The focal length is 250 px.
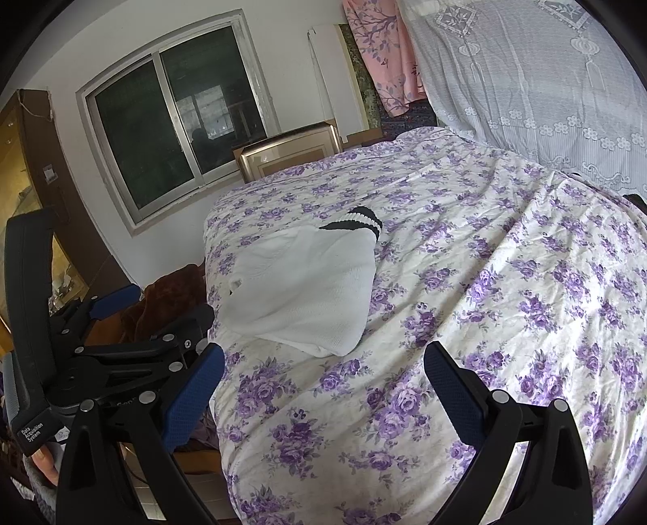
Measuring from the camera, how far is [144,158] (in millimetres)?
1172

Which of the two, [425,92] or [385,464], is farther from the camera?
[425,92]

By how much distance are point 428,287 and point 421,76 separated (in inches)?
40.05

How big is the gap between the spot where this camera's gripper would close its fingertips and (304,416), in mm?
116

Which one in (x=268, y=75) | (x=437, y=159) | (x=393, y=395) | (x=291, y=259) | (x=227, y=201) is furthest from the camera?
(x=268, y=75)

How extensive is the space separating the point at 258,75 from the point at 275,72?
10.5cm

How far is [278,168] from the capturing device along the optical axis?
1.46 meters

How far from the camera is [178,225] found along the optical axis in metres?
1.51

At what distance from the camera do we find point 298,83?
1183mm

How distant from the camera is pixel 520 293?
230mm

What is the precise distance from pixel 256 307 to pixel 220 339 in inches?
3.22

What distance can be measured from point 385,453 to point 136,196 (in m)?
1.88

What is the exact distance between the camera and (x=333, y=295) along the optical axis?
0.26m

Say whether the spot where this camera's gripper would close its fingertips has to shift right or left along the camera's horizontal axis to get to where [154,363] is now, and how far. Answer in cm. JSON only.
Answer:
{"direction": "left", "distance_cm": 7.7}

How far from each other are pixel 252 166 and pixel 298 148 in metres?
0.30

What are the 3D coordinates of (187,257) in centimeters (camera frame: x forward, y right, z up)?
(166.9, -102.6, 13.7)

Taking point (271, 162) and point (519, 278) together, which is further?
point (271, 162)

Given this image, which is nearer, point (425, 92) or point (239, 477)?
point (239, 477)

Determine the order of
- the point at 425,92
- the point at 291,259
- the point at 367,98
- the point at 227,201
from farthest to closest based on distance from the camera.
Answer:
the point at 367,98
the point at 425,92
the point at 227,201
the point at 291,259

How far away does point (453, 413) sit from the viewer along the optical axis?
75 mm

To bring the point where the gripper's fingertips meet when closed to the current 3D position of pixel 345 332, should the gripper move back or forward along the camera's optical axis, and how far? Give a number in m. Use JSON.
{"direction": "forward", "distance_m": 0.109}

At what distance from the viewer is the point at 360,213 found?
1.266 ft

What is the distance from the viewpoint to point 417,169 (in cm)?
61.6

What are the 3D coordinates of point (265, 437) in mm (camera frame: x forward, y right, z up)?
(189, -54, -146)

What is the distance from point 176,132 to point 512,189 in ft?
5.51

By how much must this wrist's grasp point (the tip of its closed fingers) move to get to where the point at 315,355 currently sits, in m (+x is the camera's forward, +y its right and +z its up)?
(0.120, -0.012, -0.045)

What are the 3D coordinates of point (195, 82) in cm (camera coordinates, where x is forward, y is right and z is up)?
(101.6, -78.5, 117.0)
